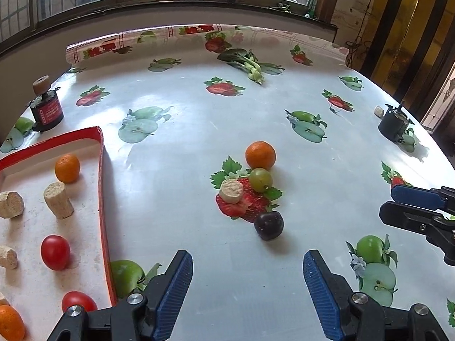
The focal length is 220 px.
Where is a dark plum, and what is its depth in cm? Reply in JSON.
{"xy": [269, 226], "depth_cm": 20.2}
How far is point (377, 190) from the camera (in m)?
0.293
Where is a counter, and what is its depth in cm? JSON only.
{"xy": [193, 111], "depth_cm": 33.0}
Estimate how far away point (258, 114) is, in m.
0.351
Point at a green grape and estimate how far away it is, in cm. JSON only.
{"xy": [260, 179], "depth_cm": 23.8}
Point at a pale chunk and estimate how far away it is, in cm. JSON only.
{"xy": [231, 190], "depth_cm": 22.5}
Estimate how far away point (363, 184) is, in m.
0.294
